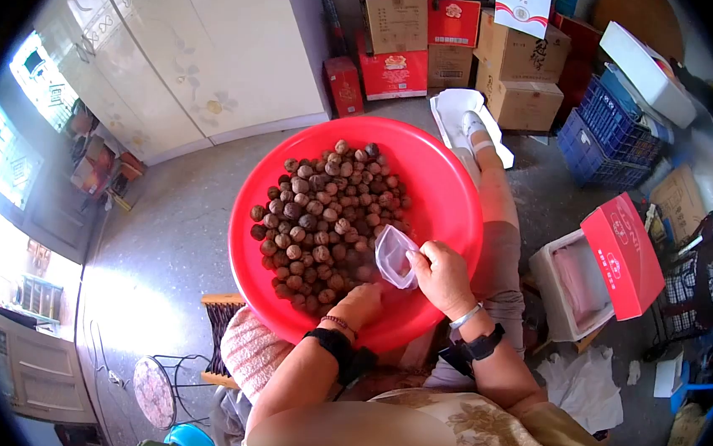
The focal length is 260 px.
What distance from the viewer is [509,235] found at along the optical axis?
0.512 m

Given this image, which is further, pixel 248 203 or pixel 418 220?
pixel 418 220

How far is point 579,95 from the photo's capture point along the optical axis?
0.819 metres

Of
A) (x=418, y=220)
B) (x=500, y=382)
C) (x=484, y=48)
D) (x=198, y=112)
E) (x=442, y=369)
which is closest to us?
(x=500, y=382)

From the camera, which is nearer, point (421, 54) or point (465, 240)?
point (465, 240)

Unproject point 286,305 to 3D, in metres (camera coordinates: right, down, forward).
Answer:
(-0.140, 0.163, 0.481)

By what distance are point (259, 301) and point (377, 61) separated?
116.0 centimetres

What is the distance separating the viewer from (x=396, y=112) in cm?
133.7

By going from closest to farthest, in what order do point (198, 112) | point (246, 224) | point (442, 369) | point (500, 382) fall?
point (500, 382), point (442, 369), point (246, 224), point (198, 112)

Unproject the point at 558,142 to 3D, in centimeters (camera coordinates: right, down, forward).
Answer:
(111.7, -47.3, 106.3)

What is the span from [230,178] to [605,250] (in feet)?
5.273

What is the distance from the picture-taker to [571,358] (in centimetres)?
46.2

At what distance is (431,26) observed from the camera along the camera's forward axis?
92.8 centimetres

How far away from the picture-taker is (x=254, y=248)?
0.540 metres

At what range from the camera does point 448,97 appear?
1.234 metres

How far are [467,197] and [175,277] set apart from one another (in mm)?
1386

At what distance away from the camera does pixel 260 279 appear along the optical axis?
500mm

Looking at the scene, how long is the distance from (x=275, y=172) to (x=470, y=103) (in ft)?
3.750

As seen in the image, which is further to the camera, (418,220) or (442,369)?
(418,220)

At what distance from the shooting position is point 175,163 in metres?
1.597

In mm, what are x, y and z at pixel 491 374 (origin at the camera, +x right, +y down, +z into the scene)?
(205, 229, 304)

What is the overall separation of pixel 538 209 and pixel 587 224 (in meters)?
0.584

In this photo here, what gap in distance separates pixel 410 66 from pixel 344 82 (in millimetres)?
357
